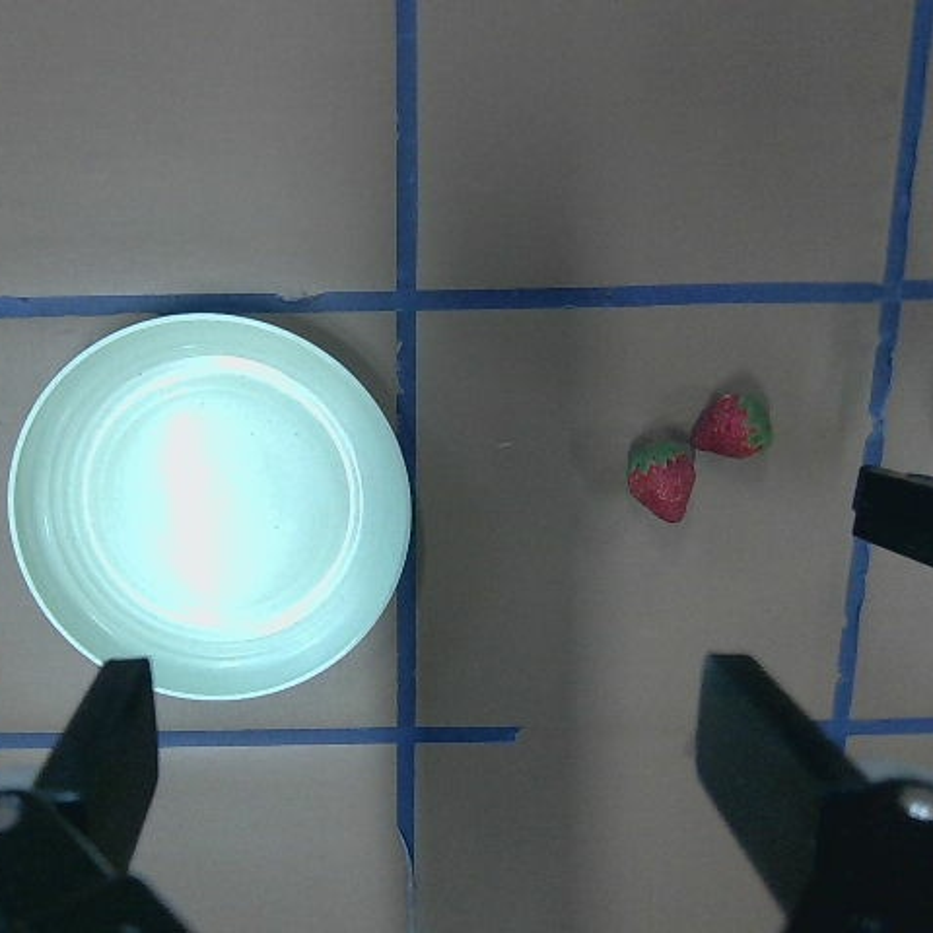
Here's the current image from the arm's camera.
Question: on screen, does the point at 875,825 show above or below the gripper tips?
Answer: below

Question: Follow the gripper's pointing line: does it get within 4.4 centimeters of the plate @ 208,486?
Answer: nope

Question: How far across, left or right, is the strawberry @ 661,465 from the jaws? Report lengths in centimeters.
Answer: 12.8 centimeters right

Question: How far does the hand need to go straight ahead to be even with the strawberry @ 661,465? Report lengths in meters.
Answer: 0.286 meters

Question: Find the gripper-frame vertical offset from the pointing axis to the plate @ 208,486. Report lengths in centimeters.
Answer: 3.7 centimeters down

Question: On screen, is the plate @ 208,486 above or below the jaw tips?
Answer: above

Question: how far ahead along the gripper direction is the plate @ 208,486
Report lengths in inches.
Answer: 11.9 inches

